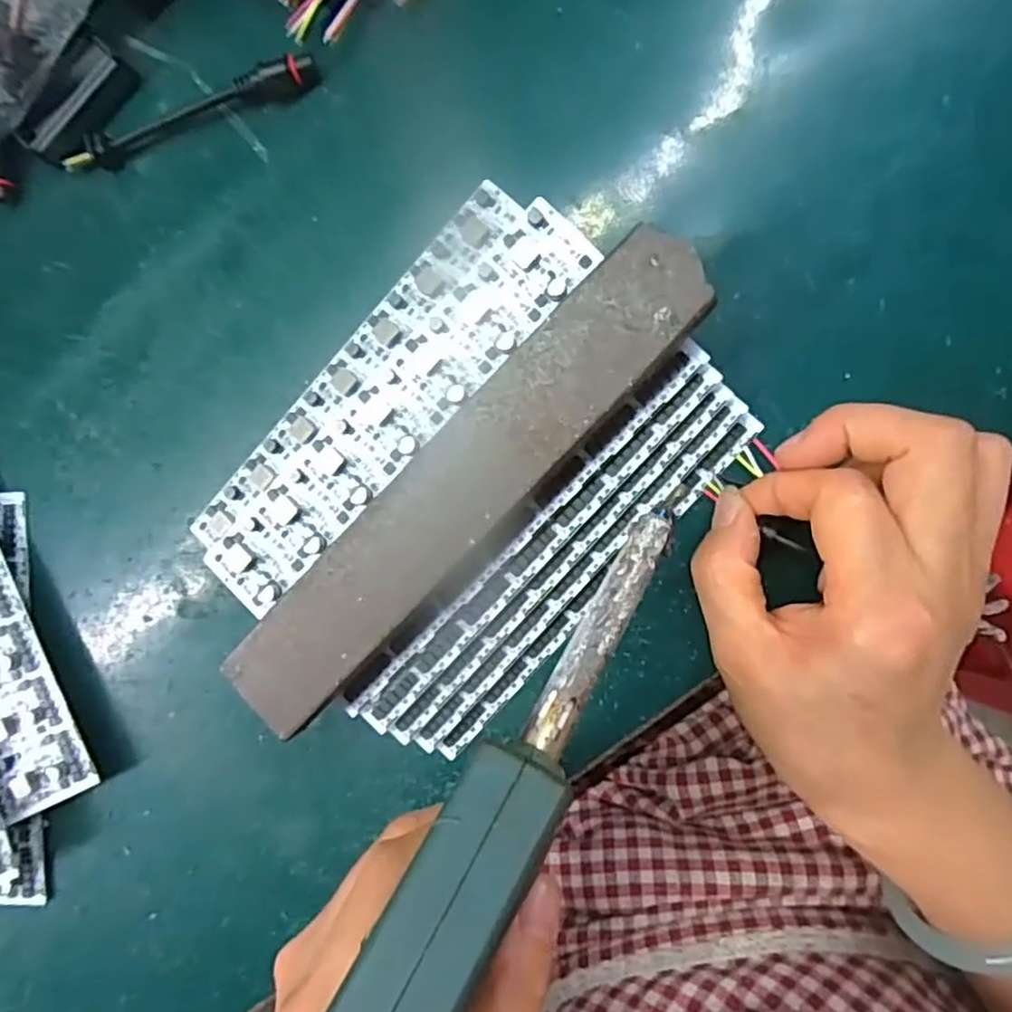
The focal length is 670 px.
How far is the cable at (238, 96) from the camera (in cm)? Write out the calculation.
Edges: (62, 168), (318, 66)
Physical size ~ 10.9 cm
Size in the image = sqrt((318 - 62)**2 + (168 - 66)**2) = 276 px
Distance = focal length * physical size / size in the image = 670 * 10.9 / 276 = 26.5 cm
